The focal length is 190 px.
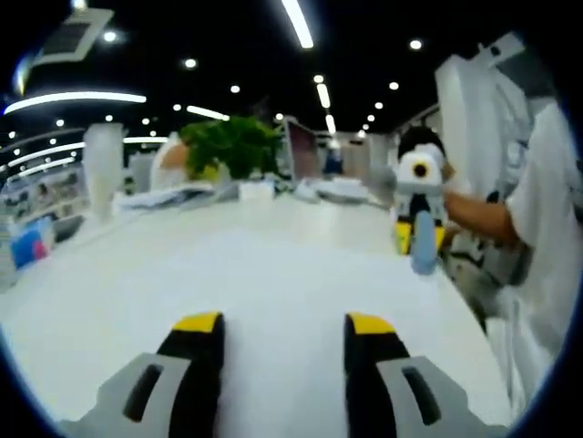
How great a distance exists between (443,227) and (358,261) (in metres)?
0.133

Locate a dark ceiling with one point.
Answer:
(228, 36)

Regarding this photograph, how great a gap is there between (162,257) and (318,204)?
379 millimetres

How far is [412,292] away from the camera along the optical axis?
0.470 feet

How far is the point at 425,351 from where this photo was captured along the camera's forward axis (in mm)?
81

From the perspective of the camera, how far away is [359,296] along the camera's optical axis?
147mm

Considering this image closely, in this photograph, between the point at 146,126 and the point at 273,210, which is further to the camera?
the point at 146,126

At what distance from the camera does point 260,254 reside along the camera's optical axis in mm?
222

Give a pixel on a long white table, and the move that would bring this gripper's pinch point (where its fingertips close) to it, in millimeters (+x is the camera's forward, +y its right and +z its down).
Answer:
(273,274), offset (58, -13, -5)

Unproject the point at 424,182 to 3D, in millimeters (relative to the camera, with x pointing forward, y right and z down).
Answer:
(249, 213, -69)

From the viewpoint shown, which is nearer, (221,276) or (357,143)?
(221,276)

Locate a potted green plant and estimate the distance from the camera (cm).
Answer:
(232, 146), 47.1 cm

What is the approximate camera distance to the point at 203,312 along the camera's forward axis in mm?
124

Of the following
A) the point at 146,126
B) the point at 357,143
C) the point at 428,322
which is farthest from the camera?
the point at 357,143

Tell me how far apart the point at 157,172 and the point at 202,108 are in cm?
432.9

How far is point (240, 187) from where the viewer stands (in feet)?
1.756

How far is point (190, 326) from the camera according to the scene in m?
0.083

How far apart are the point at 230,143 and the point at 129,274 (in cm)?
41.1

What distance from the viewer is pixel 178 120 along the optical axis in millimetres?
4316

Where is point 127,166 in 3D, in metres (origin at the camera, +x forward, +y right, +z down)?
(3.196, -3.777, -1.404)
